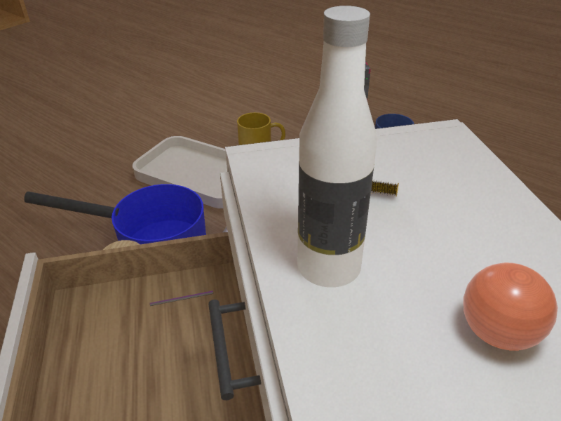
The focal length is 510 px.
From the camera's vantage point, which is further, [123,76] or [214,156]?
[123,76]

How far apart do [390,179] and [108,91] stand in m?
1.23

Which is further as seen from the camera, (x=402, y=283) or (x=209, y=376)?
(x=209, y=376)

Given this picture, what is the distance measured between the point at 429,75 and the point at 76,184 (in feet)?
3.67

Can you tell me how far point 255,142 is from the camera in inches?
47.83

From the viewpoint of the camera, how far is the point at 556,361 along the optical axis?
39.6 centimetres

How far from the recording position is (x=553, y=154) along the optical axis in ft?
4.17

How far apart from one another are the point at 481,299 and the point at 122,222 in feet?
2.54

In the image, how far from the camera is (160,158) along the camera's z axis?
4.172 ft

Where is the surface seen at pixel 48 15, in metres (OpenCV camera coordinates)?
(-0.971, -0.816, 2.134)

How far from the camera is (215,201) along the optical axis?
1.11 meters

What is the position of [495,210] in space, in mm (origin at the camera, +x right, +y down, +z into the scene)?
(227, 0, 539)

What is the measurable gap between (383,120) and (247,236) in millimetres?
831

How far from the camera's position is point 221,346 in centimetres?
46.4

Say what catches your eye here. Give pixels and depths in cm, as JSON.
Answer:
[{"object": "ball", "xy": [510, 306], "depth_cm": 36.6}, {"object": "pot", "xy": [142, 212], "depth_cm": 104.6}, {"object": "tray", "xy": [184, 167], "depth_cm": 123.9}]

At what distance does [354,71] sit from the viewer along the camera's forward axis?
13.63 inches

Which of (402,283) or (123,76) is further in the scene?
(123,76)

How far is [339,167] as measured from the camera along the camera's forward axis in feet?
1.23
